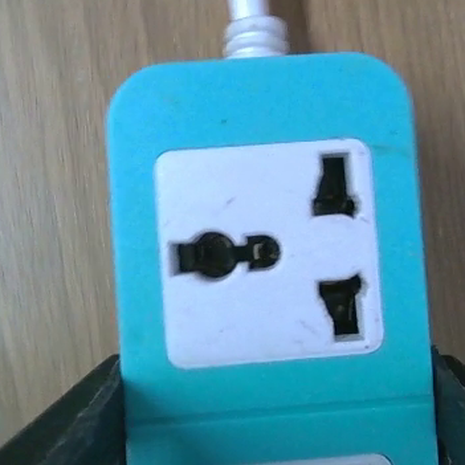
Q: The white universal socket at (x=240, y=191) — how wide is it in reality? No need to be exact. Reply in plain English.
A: 3 cm, roughly.
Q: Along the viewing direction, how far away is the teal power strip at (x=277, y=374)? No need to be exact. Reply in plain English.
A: It's roughly 8 cm from the lens.
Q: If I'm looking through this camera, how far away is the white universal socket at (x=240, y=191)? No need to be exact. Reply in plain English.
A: It's about 8 cm away.
